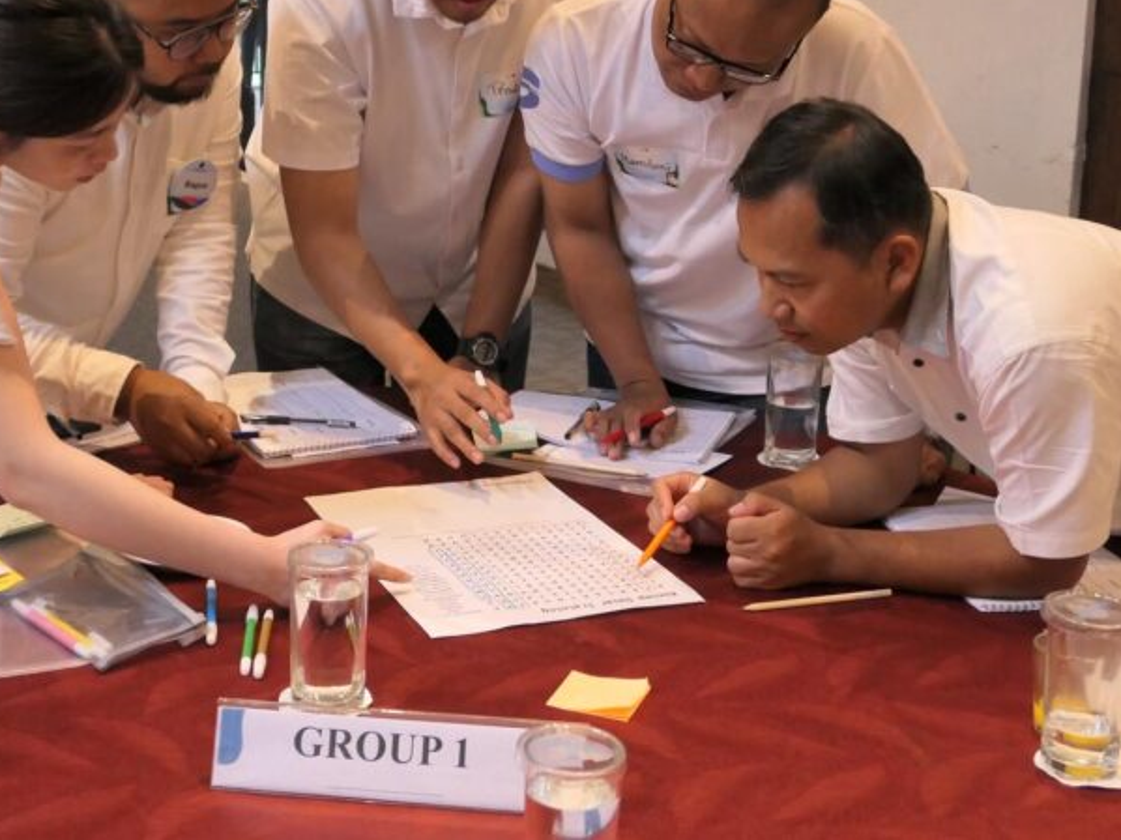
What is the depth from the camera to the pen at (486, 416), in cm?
230.0
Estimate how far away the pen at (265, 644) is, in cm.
175.0
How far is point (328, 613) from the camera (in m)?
1.61
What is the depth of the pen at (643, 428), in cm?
233.7
